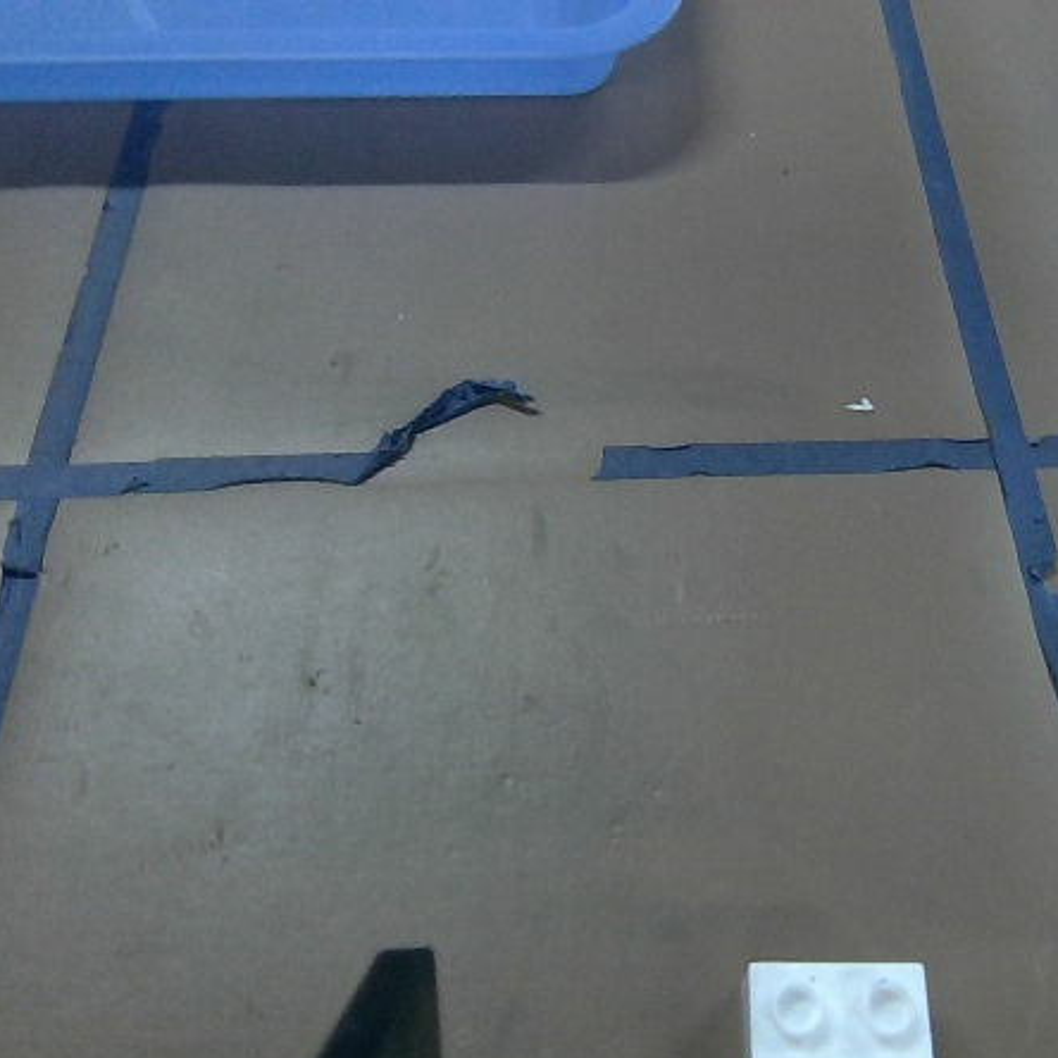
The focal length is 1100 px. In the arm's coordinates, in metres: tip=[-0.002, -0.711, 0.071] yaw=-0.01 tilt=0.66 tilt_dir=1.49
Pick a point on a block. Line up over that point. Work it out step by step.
Block: at (842, 1047)
Spot straight below the gripper: (750, 1020)
Offset right in the picture ≈ 0.015 m
Offset up in the picture ≈ -0.004 m
Picture right, in the arm's axes = (cos(yaw), sin(yaw)) = (cos(-0.01), sin(-0.01)) = (1.000, -0.010)
Picture up, in the arm's axes = (-sin(yaw), cos(yaw)) = (0.010, 1.000)
Move = offset right * picture right + offset up * picture up = 0.015 * (1.000, -0.010) + (-0.004) * (0.010, 1.000) = (0.015, -0.004) m
Goal = tip + move = (-0.002, -0.711) + (0.015, -0.004) = (0.013, -0.715) m
Distance to move = sqrt(0.015^2 + (-0.004)^2) = 0.016 m
Lined up already (within 0.02 m)? 0.016 < 0.02, so yes
